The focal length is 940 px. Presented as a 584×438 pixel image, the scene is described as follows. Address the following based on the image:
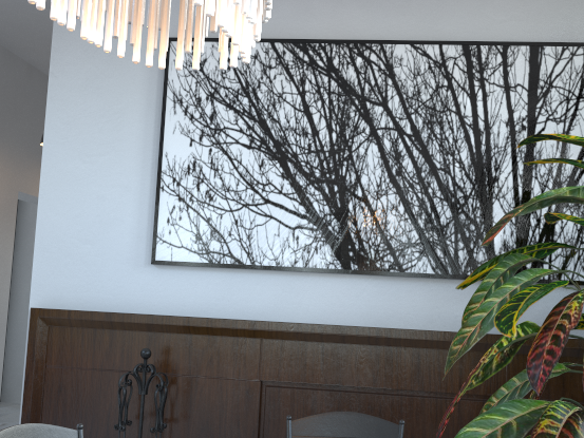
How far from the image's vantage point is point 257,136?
512 cm

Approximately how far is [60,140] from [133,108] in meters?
0.46

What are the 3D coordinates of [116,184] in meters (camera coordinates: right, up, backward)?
(-0.98, 0.20, -5.22)

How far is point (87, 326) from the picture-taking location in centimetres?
512

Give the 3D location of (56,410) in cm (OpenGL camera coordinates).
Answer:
(-128, -104, -510)

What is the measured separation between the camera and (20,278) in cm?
1120

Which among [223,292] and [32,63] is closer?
[223,292]

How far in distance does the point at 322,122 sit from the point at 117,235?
130cm

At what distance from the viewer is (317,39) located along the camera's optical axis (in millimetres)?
5127

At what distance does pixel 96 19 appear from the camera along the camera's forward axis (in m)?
1.43

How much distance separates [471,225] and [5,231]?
4467mm

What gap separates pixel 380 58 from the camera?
507 centimetres

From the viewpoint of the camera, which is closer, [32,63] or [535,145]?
[535,145]

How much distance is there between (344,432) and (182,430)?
6.48 ft

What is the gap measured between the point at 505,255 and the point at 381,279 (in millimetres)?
848

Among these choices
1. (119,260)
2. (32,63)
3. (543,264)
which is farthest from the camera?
(32,63)

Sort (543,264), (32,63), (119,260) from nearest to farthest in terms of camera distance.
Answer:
(543,264)
(119,260)
(32,63)

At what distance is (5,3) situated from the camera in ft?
21.3

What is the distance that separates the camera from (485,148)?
16.3 ft

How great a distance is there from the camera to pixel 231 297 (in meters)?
5.08

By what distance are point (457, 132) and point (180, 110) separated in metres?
1.53

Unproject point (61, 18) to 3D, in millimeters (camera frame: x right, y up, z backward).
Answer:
(-328, 286, -1322)

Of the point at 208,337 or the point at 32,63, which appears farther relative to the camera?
the point at 32,63
